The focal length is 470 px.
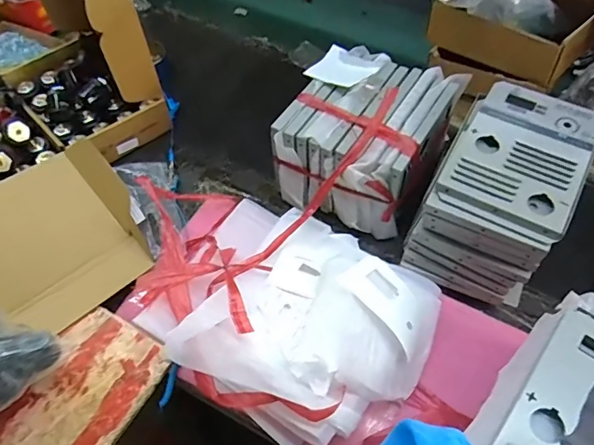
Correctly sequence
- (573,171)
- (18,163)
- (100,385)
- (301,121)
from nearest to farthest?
(573,171) → (100,385) → (301,121) → (18,163)

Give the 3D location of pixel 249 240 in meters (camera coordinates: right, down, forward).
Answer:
(-0.075, 0.029, 0.755)

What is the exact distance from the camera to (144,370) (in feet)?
2.10

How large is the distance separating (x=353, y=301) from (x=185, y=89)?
0.59 meters

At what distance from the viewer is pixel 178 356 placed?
0.61 metres

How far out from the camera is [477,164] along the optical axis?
586mm

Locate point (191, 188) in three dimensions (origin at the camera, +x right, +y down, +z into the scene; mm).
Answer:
(-186, -60, 845)

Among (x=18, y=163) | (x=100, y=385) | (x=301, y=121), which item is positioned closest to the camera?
(x=100, y=385)

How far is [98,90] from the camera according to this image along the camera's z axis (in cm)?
87.8

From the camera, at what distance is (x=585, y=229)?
2.510 ft

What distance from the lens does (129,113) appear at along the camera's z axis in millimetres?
868

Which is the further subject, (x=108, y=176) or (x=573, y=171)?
(x=108, y=176)

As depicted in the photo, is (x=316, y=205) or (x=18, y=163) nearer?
(x=316, y=205)

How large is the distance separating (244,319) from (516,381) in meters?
0.33

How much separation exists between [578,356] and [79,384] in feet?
1.98

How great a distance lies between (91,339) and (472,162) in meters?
0.57

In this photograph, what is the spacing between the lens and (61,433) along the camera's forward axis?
60.1 cm

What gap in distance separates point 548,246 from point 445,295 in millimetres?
181

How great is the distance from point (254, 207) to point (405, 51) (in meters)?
0.51

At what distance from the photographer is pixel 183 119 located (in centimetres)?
91.8

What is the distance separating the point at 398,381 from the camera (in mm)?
594

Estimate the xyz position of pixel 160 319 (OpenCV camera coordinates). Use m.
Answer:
(-0.190, 0.135, 0.665)

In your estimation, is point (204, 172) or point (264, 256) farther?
point (204, 172)
